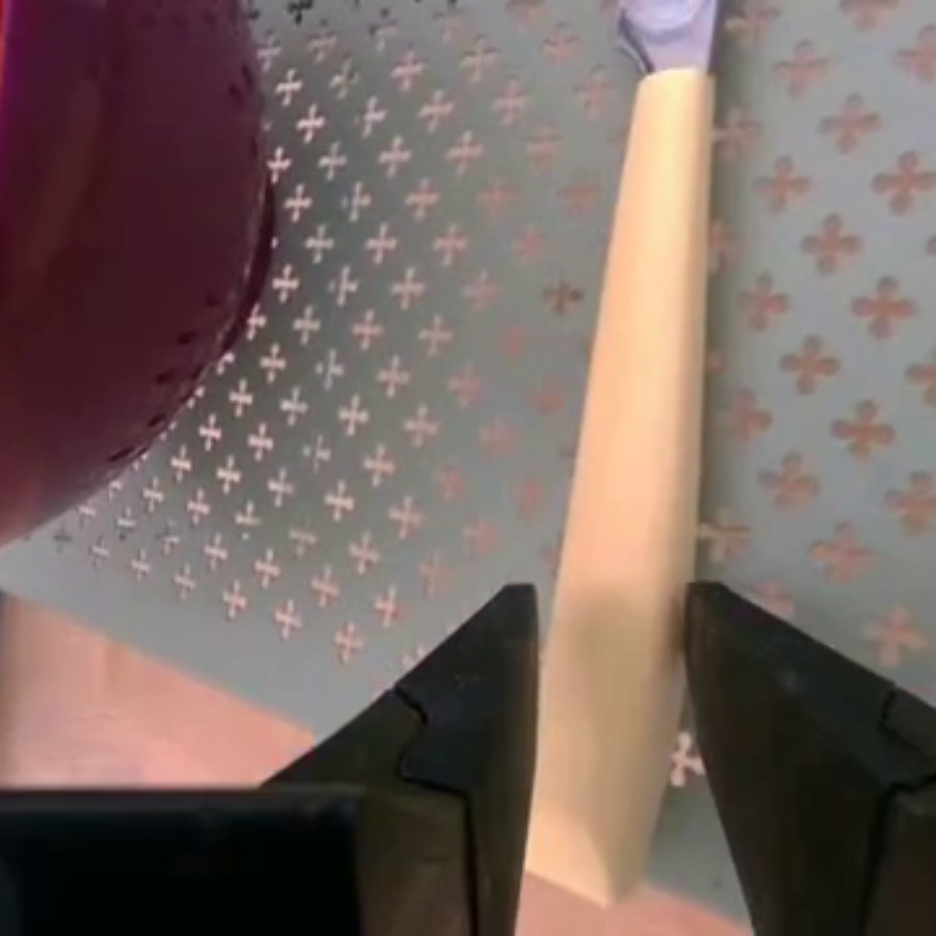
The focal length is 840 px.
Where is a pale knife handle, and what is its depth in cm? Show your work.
Pixel: (612, 672)
Opposite edges: (572, 481), (694, 490)
Apparent size = sqrt((694 - 572)**2 + (490 - 481)**2) = 122 px
Physical size ~ 1.7 cm
Distance = focal length * physical size / apparent size = 840 * 1.7 / 122 = 11.7 cm
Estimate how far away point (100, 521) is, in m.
0.199
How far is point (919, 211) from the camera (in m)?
0.104
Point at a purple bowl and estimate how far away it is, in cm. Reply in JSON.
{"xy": [102, 287], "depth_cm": 10.6}
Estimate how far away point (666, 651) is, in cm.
11.2
